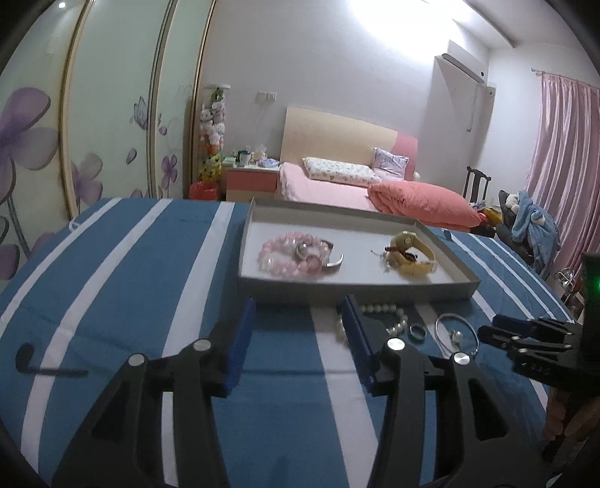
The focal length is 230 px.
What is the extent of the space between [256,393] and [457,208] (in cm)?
153.0

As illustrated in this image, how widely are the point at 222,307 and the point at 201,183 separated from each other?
1.978m

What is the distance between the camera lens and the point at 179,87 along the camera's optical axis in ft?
4.276

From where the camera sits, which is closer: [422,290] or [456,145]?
[422,290]

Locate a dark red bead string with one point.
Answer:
[405,254]

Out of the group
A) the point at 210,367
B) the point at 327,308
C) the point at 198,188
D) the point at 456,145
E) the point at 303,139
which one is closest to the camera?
the point at 210,367

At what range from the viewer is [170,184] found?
1.582 meters

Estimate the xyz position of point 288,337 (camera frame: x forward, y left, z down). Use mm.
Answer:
(192, 10, 82)

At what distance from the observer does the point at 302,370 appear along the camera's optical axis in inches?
6.48

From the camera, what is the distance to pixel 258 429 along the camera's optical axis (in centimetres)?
11.6

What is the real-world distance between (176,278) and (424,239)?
41.7 cm

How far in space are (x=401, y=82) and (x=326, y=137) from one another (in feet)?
3.667

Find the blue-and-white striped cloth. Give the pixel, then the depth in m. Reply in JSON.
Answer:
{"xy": [124, 270], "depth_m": 0.216}

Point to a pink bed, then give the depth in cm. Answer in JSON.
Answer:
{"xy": [338, 188], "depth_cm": 171.8}

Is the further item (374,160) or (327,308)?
(374,160)

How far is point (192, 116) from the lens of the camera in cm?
172.7

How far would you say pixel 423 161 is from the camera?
2.348 m

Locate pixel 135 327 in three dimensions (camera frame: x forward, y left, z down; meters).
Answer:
(0.160, 0.149, 0.075)

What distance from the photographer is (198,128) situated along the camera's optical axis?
1.785m

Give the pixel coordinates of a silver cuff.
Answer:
[336, 259]

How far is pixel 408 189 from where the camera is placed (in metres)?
1.279
